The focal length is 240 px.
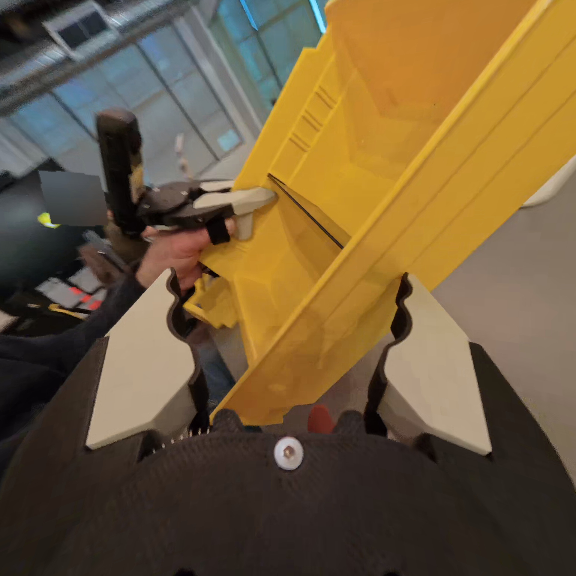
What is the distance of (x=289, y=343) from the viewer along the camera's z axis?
0.138m

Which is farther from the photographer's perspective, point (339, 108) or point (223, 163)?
point (223, 163)

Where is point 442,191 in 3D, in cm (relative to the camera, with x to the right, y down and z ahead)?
(6.6, -4.1, 10.3)

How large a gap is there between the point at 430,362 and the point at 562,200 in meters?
0.407

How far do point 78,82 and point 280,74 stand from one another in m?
3.511

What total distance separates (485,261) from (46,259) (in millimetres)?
4146

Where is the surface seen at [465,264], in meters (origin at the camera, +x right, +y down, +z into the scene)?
(0.232, -0.031, 0.317)

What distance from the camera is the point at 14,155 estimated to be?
11.078ft

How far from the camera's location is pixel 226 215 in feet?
0.864

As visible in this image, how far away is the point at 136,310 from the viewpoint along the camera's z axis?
0.093 metres

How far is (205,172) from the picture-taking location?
4.847 m

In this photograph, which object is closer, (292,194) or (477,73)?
(477,73)

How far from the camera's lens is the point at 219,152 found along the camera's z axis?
194.02 inches

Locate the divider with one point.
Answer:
(305,212)

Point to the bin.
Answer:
[405, 93]

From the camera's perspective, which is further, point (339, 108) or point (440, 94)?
point (339, 108)

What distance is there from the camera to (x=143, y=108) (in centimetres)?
413.3

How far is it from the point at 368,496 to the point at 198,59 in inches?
238.76

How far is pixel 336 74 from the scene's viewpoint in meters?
0.231
